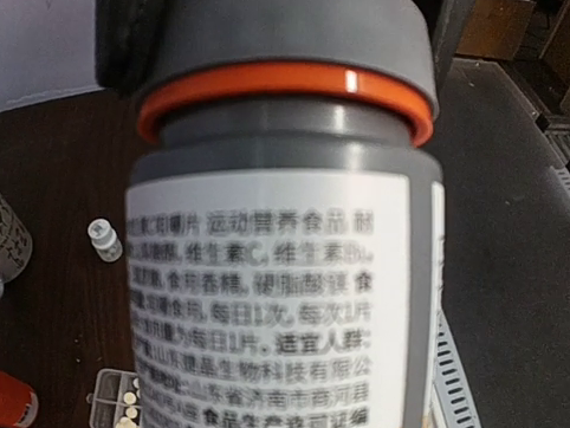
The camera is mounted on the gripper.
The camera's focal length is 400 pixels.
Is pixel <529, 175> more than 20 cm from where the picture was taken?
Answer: yes
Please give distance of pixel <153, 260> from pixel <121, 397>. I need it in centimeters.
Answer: 36.4 cm
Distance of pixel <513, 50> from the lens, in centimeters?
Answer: 75.8 cm
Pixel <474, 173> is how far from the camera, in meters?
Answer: 0.555 m
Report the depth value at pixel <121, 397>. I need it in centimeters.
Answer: 33.3 cm
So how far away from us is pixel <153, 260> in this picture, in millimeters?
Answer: 45 mm
